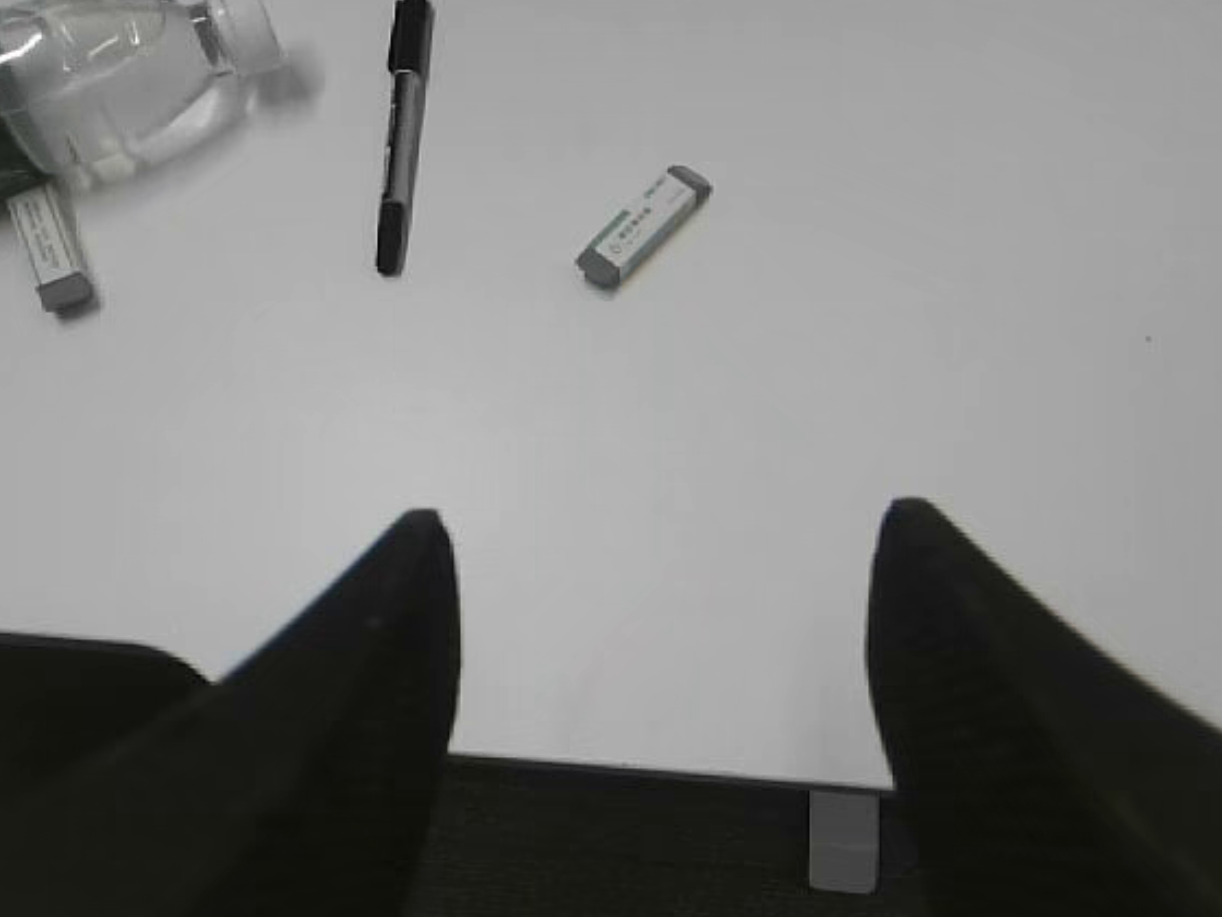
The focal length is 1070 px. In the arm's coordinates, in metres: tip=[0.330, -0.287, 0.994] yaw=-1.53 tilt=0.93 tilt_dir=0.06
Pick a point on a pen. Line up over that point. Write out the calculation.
Pen: at (409, 46)
Going straight down, the gripper lands at: (674, 816)
Gap right in the picture ~ -0.101 m
Gap up in the picture ~ 0.285 m
Picture right, in the arm's axes = (cos(yaw), sin(yaw)) = (cos(-1.53), sin(-1.53)) = (0.041, -0.999)
Picture up, in the arm's axes = (-sin(yaw), cos(yaw)) = (0.999, 0.041)
Move = gap right * picture right + gap up * picture up = -0.101 * (0.041, -0.999) + 0.285 * (0.999, 0.041) = (0.281, 0.113) m
Target = tip + move = (0.330, -0.287) + (0.281, 0.113) = (0.611, -0.174) m
Distance to move = sqrt(0.281**2 + 0.113**2) = 0.303 m
Lined up before the move (within 0.02 m)? 0.303 >= 0.02, so no
